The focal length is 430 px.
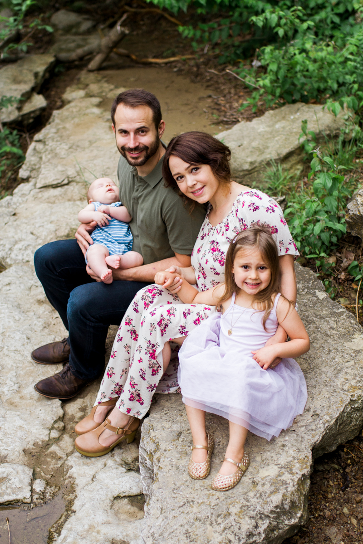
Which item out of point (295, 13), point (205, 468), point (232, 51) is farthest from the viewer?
point (232, 51)

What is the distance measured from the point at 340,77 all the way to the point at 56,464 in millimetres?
3648

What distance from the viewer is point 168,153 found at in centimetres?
208

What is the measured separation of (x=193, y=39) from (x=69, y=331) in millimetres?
5716

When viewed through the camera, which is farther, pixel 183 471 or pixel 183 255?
pixel 183 255

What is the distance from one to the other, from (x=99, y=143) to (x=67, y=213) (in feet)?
3.91

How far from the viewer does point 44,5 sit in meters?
7.10

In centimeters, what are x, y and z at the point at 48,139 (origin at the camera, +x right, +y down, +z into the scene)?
(-147, -147, 478)

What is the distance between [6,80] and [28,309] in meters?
3.90

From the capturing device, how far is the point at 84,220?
260 cm

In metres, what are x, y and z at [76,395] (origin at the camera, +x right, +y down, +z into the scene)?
(-0.63, 0.75, 2.61)

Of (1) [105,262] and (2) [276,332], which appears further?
(1) [105,262]

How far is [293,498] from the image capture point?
5.31ft

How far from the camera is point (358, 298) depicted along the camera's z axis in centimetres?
266

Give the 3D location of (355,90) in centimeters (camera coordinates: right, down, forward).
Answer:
(147, -154, 364)

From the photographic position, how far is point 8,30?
228 inches

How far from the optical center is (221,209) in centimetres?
214

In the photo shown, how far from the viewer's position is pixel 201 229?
7.49 ft

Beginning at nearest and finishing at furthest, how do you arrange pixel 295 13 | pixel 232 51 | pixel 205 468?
1. pixel 205 468
2. pixel 295 13
3. pixel 232 51

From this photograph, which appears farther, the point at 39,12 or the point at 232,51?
the point at 39,12

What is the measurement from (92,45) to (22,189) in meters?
3.38

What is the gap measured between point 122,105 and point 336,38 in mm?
2985

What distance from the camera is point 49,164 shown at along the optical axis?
174 inches
